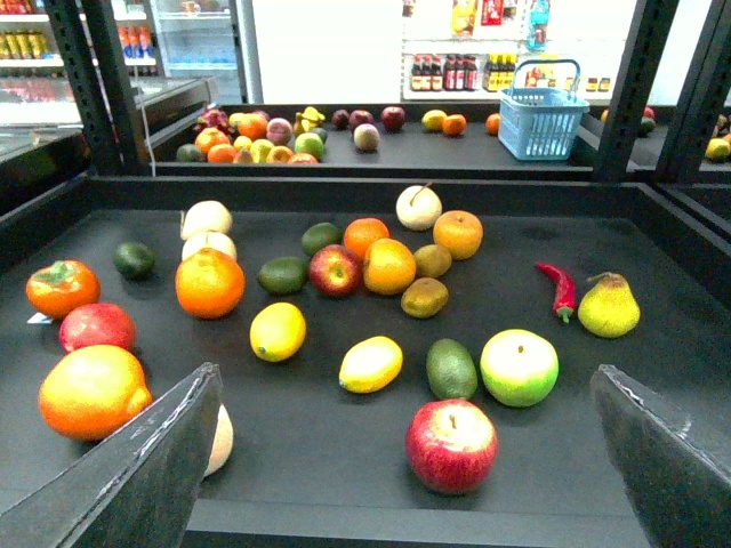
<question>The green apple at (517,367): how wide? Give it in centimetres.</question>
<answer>8.8</answer>
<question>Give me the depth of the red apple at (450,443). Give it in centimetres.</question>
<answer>40.4</answer>
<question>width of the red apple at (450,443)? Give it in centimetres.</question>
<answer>8.3</answer>
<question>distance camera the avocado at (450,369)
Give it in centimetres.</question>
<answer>52.4</answer>
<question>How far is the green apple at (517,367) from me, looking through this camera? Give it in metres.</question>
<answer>0.506</answer>
